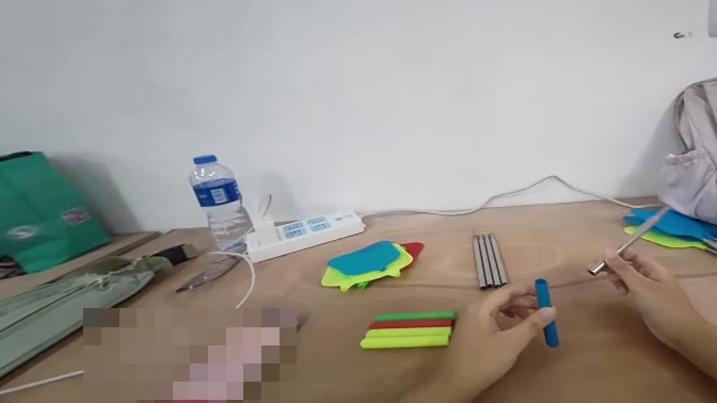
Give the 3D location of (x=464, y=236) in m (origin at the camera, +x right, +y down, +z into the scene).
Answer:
(0.186, 0.087, 0.612)

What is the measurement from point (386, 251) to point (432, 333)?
0.23 m

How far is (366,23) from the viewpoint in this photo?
22.44 inches

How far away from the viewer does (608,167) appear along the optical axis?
1.948 feet

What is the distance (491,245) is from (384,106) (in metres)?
0.39

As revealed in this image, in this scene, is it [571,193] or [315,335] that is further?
[571,193]

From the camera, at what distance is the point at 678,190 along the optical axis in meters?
0.47

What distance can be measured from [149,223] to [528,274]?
88.4 centimetres

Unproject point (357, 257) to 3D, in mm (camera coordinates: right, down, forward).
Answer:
(5, 117, 619)

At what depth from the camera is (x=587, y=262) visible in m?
0.45

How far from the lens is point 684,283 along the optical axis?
1.167 feet

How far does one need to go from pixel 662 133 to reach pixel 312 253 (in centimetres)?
75.5

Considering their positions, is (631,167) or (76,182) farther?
(76,182)

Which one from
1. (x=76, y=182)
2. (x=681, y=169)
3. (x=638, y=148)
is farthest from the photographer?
(x=76, y=182)

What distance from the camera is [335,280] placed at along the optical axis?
568mm

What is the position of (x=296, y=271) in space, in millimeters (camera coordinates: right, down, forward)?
(-87, 143, 648)

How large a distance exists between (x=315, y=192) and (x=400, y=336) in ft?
1.55

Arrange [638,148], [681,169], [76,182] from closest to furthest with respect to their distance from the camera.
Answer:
[681,169] < [638,148] < [76,182]

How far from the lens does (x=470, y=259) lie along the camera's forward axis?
0.53 metres

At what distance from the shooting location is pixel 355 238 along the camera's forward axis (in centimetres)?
70.2

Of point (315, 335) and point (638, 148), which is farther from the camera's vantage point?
point (638, 148)

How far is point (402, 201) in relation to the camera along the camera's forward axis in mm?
764

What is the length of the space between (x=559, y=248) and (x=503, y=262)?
0.10m
